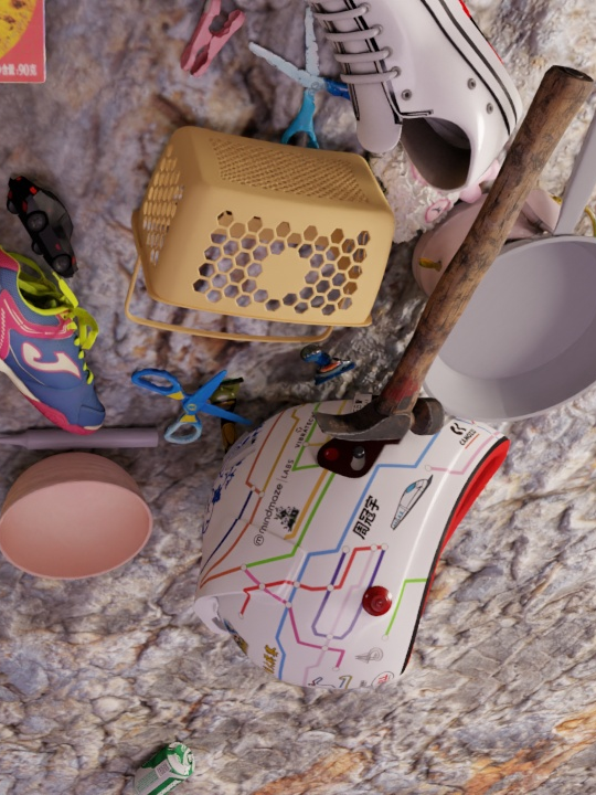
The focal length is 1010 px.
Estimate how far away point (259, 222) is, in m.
0.734
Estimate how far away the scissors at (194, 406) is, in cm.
96.6
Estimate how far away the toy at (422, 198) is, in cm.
82.7
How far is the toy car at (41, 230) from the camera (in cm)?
80.2
